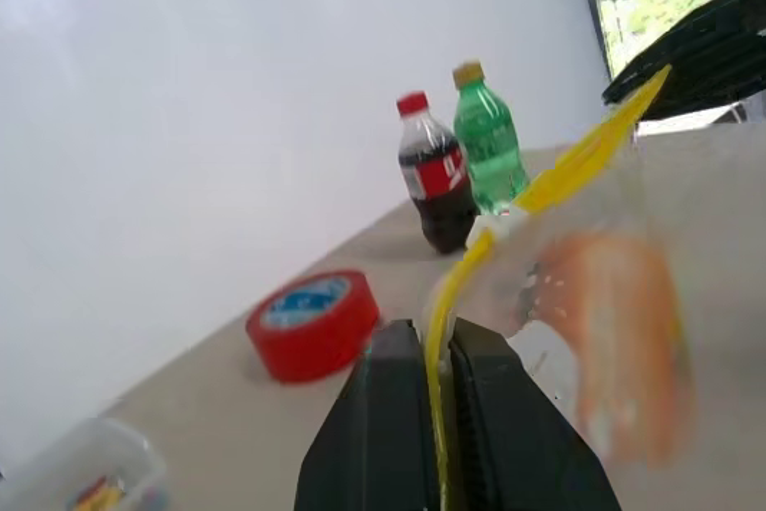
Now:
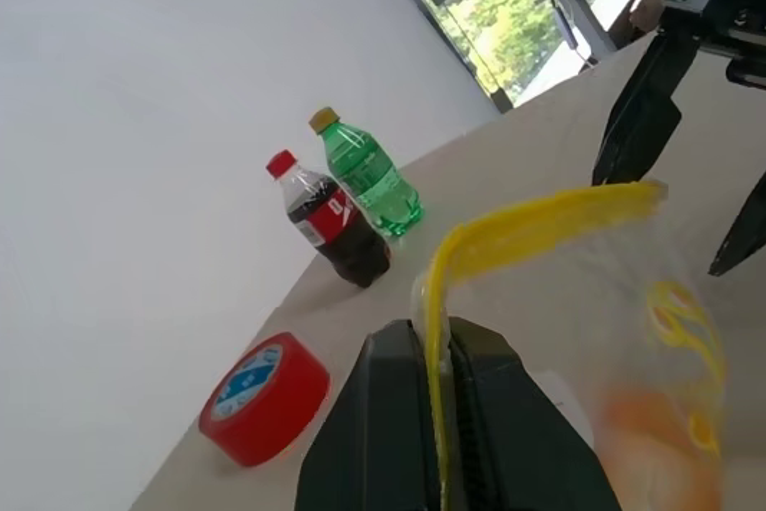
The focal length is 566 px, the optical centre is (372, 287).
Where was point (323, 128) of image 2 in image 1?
[465, 83]
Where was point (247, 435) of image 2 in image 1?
[289, 353]
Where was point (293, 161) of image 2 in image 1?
[425, 106]
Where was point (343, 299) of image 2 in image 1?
[417, 257]
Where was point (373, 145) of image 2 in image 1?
[507, 119]
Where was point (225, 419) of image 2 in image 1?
[272, 331]
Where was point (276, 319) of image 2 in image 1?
[342, 251]
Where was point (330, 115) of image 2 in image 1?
[476, 71]
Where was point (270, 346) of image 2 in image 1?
[339, 278]
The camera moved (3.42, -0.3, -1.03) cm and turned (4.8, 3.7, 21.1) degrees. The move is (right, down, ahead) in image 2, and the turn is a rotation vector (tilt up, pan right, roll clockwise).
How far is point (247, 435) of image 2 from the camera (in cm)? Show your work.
Match in image 1: (289, 353)
Lens distortion: small
Without the rotation = (289, 353) rotated by (-4.8, -3.7, -21.1) degrees = (290, 435)
Disparity in x = 290 − 247 = 43 px
Pixels from centre = 290 − 372 = -82 px
Depth = (focal length × move right − pixels from centre × move ahead) / disparity = (566 × 3.42 − (-82) × (-1.03)) / 43 = (1935.72 − 84.46) / 43 = 1851.26 / 43 = 43.1 cm
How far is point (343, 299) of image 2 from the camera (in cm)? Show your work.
Match in image 1: (417, 257)
Lens distortion: small
Without the rotation = (417, 257) rotated by (-4.8, -3.7, -21.1) degrees = (376, 296)
Disparity in x = 376 − 343 = 33 px
Pixels from centre = 376 − 372 = 4 px
Depth = (focal length × move right − pixels from centre × move ahead) / disparity = (566 × 3.42 − 4 × (-1.03)) / 33 = (1935.72 − (-4.12)) / 33 = 1939.84 / 33 = 58.8 cm
